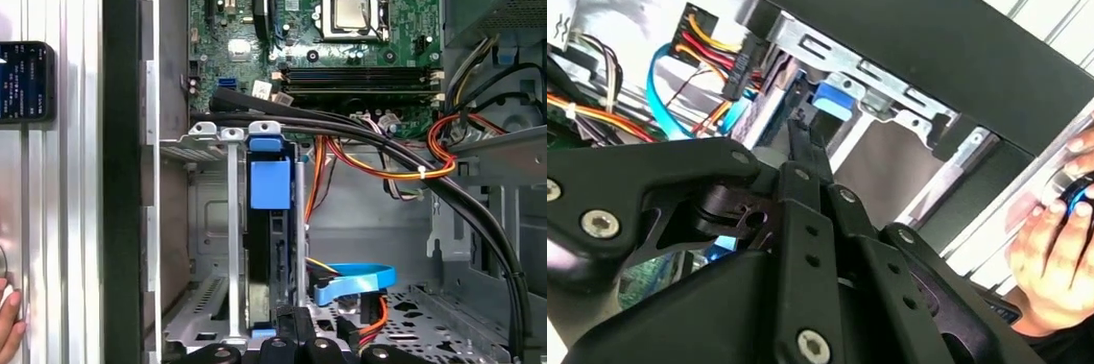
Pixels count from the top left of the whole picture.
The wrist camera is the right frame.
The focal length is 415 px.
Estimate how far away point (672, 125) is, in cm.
15.8
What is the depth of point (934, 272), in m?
0.109
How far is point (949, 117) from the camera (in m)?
0.167
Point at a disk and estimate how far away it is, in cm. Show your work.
Pixel: (832, 100)
Edge pixels: (816, 91), (852, 110)
Span in pixels = √((852 − 816)² + (110 − 91)²) = 41 px
Actual span ≈ 1.7 cm
Distance = focal length × actual span / span in pixels = 415 × 1.7 / 41 = 17.2 cm
